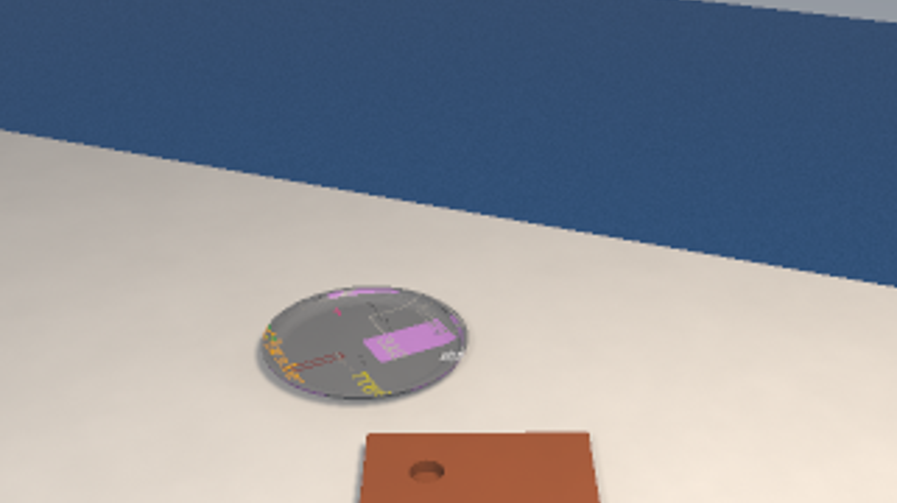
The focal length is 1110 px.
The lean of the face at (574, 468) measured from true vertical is 90°.
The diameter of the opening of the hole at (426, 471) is 2 centimetres.
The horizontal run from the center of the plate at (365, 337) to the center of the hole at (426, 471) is 16 centimetres.
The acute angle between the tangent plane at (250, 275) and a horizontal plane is 0°.
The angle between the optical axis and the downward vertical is 62°.
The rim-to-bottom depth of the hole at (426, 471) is 1 centimetre.
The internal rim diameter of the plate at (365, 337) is 13 centimetres.
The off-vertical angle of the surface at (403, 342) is 90°.
